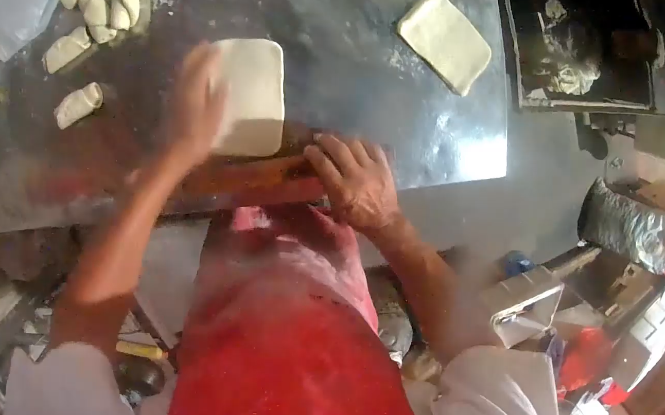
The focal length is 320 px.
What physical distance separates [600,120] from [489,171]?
1.462 meters

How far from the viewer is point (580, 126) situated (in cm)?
130.3

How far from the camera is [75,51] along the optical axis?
334mm

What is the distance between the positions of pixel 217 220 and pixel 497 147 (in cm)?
60.5

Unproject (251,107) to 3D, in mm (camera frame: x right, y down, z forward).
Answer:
(-113, -140, 419)

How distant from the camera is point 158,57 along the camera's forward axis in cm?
39.2

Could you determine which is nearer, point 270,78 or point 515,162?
point 270,78

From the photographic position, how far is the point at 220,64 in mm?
389

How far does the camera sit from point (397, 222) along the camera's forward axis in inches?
16.27

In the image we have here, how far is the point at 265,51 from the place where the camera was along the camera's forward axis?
1.301 ft

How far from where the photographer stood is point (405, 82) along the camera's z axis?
45.2 cm

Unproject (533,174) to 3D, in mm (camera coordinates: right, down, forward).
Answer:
(1211, -185, 1617)

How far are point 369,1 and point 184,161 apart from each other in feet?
1.157

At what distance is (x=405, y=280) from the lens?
41.3cm

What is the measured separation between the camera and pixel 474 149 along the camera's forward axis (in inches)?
19.96

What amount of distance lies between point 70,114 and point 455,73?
62.3cm

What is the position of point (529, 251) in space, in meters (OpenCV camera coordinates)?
(1.098, 0.252, 1.504)

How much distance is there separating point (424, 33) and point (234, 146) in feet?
1.118

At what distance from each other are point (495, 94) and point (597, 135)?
1.498 meters
